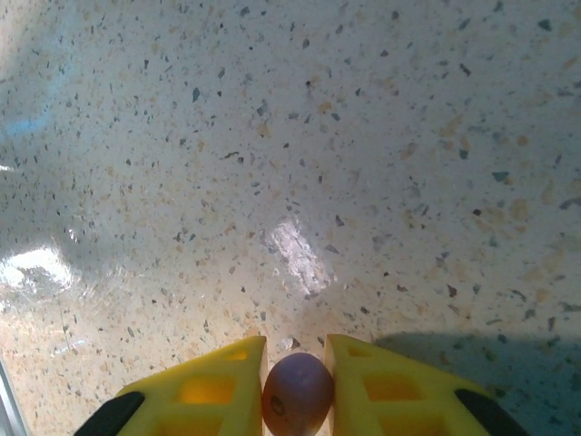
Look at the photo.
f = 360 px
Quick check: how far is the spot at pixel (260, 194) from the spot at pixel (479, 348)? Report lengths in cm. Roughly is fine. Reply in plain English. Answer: Straight line: 7 cm.
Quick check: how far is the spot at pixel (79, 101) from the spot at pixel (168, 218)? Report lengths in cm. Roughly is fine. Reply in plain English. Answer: Straight line: 7 cm.
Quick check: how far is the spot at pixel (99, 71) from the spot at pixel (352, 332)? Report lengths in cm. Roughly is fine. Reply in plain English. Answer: Straight line: 14 cm.
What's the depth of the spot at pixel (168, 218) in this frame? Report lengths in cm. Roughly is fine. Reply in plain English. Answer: I'd say 12 cm.
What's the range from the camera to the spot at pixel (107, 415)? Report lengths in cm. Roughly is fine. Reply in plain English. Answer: The camera is 6 cm from the spot at pixel (107, 415).
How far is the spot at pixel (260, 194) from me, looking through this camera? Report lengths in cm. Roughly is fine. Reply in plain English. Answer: I'd say 10 cm.
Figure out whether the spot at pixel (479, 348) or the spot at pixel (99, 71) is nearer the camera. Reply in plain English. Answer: That would be the spot at pixel (479, 348).
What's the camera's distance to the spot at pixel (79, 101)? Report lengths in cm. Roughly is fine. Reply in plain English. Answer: The depth is 15 cm.
